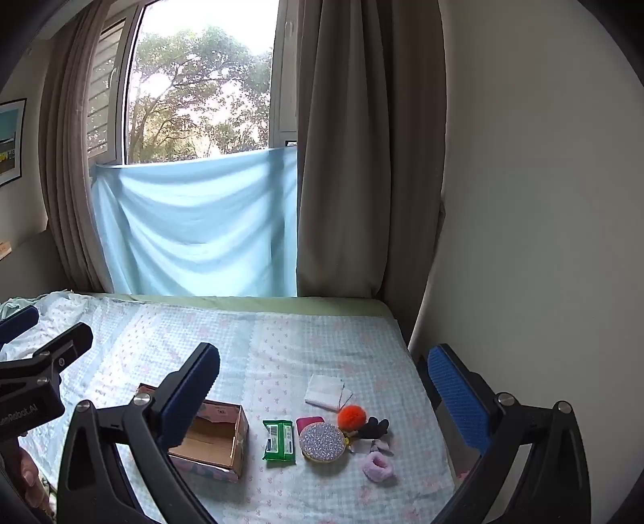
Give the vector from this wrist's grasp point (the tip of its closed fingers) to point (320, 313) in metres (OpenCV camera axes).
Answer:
(-0.010, 0.115, 0.851)

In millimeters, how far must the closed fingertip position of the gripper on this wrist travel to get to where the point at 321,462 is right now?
489

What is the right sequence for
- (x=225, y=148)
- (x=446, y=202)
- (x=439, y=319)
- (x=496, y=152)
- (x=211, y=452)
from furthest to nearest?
1. (x=225, y=148)
2. (x=439, y=319)
3. (x=446, y=202)
4. (x=496, y=152)
5. (x=211, y=452)

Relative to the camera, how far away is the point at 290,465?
456mm

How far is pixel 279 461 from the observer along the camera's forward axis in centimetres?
46.3

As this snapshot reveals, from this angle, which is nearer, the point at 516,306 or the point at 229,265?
the point at 516,306

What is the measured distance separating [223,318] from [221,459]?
0.567m

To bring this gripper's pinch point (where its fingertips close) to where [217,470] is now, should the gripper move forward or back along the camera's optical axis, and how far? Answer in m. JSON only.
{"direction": "forward", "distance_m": 0.239}

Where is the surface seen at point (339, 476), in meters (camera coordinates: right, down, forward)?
(0.037, 0.461, 0.431)

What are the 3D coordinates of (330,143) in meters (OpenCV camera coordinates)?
(0.026, -0.465, 0.786)

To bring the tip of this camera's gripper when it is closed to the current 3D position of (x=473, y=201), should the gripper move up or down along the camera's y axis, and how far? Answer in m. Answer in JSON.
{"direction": "up", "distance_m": 0.272}

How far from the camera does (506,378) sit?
0.481 metres

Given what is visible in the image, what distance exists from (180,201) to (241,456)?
1.118m

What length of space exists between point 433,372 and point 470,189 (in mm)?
766

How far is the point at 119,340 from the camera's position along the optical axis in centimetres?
73.0

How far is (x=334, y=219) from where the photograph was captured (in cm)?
91.2

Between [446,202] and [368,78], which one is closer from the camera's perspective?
[368,78]

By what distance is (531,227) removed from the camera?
0.420 meters

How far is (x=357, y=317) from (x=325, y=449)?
0.556 meters

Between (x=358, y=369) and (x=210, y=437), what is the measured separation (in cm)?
48.3

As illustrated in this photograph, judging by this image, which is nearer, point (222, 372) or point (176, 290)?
point (222, 372)

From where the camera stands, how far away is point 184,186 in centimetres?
101.5

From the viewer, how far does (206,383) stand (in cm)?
9.2

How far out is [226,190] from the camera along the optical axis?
1048 mm

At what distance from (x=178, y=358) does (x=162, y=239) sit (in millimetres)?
721

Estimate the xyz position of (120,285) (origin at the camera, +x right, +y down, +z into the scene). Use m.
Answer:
(-1.297, 0.064, 1.192)

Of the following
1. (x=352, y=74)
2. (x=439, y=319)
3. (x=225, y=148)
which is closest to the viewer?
(x=352, y=74)
